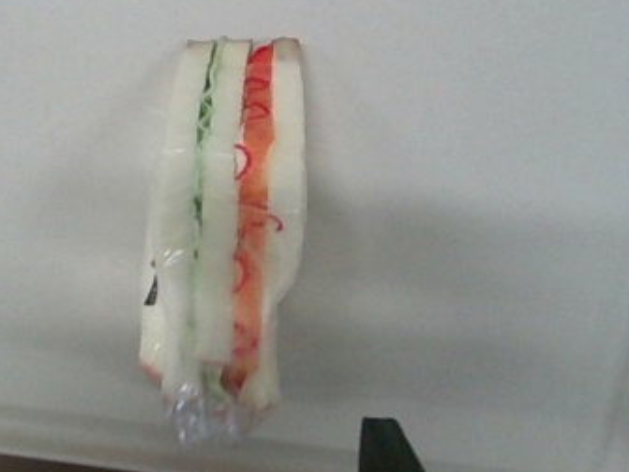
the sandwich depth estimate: 23.4 centimetres
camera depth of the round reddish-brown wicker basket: not in frame
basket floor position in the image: no basket floor in view
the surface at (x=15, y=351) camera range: 31.4 centimetres
